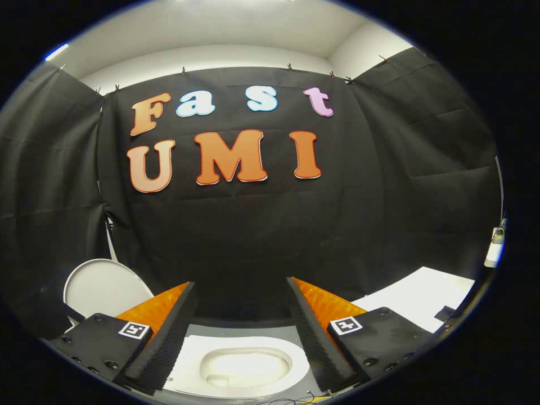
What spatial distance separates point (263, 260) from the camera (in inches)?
42.25

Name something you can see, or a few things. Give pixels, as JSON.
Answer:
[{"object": "white round lid", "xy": [103, 288]}, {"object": "white toilet bowl", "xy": [244, 365]}]

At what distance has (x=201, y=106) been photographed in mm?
1025

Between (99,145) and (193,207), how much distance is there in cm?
87.9

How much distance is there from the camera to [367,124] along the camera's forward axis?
1.295m

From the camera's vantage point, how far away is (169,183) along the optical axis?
3.217 ft

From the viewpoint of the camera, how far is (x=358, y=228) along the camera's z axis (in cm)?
119.0

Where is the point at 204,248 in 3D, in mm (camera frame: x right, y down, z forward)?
(-387, 320, 1022)

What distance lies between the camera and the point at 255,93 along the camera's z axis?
111.9 centimetres

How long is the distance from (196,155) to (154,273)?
0.980 meters

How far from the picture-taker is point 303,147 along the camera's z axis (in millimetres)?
1144

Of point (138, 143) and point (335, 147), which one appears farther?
point (335, 147)

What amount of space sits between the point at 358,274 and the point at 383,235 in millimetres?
399

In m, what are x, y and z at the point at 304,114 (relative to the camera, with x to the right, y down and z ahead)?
(0.271, -0.722, 1.176)

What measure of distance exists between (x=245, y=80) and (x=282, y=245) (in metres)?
1.392

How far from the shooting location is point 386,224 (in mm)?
1235

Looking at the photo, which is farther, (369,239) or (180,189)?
(369,239)
